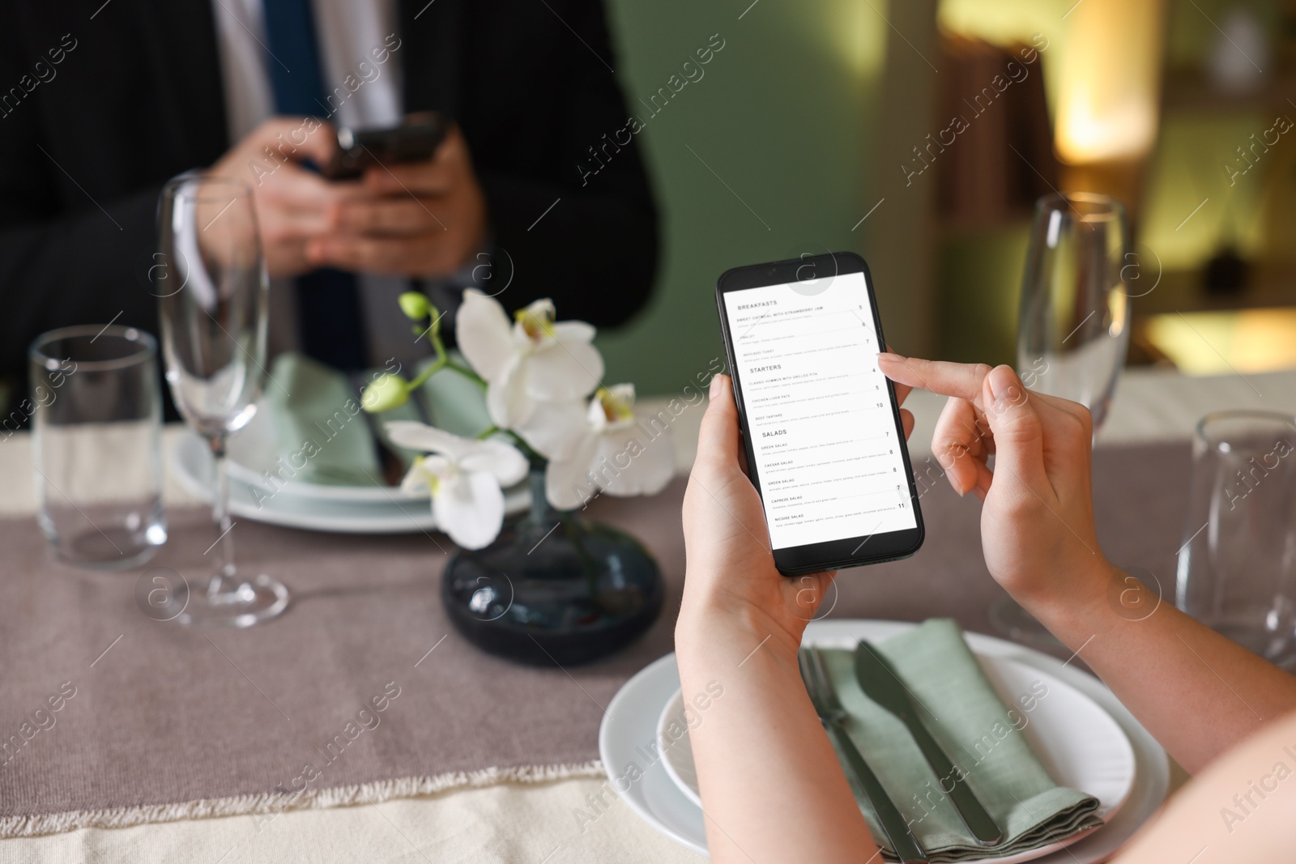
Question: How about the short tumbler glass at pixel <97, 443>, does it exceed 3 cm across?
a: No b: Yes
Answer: b

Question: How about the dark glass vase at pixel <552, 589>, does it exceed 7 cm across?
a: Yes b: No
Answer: a

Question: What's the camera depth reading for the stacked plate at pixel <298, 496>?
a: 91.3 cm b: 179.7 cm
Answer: a

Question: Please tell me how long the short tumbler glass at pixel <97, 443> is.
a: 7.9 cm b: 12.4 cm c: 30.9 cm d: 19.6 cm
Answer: b

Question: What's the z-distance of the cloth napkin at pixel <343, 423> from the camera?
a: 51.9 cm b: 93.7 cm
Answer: b

